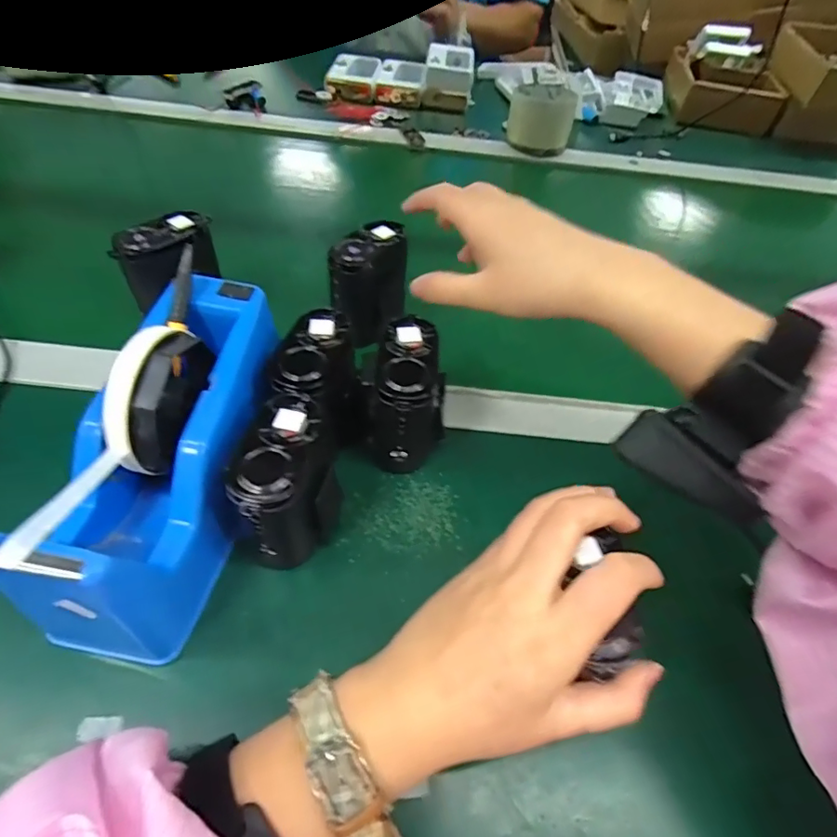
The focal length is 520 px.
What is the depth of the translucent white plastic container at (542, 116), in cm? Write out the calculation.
Edge pixels: (507, 120), (574, 120)
Actual size ≈ 8.8 cm
Apparent size = 574 − 507 = 67 px
Depth = focal length × actual size ÷ apparent size = 520 × 8.8 ÷ 67 = 68.3 cm
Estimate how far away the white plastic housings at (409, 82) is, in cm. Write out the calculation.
Edge pixels: (328, 69), (474, 81)
Actual size ≈ 20.8 cm
Apparent size = √((474 − 328)² + (81 − 69)²) = 146 px
Depth = focal length × actual size ÷ apparent size = 520 × 20.8 ÷ 146 = 74.1 cm
